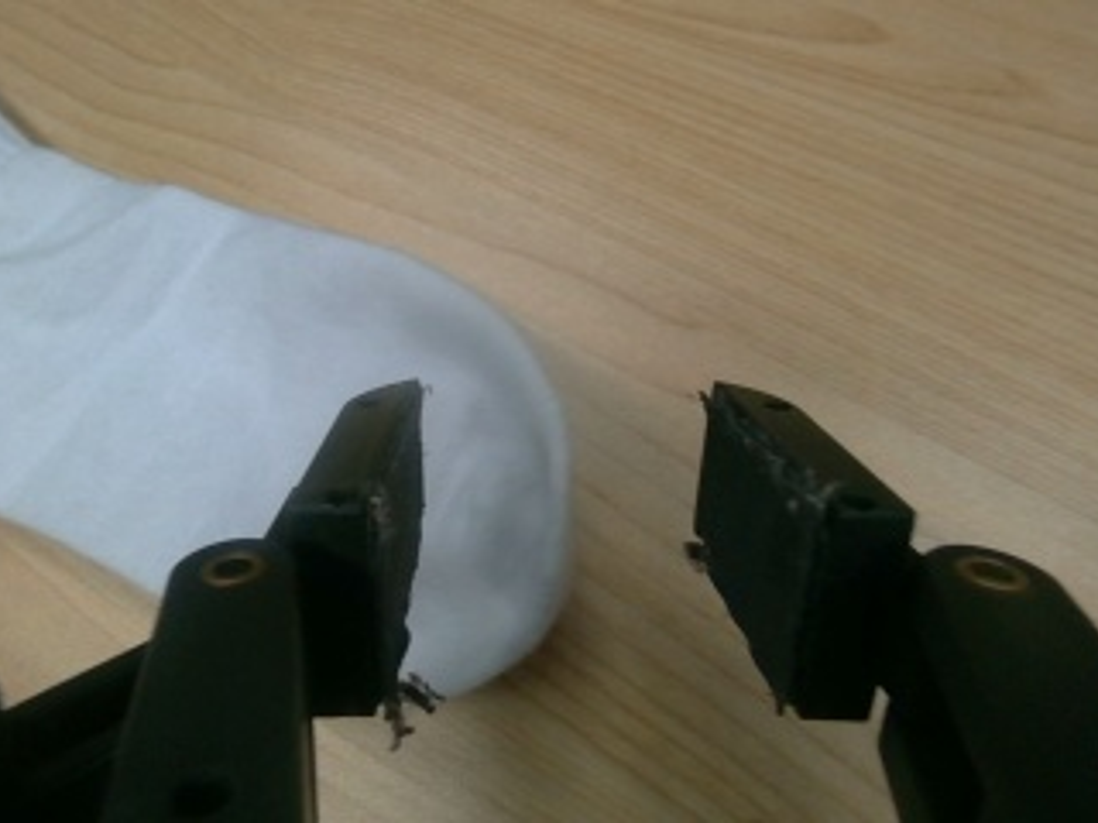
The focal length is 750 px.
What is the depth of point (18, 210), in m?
0.186
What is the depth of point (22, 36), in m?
0.212
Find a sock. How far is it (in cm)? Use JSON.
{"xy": [73, 344], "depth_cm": 17.1}
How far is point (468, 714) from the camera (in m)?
0.139
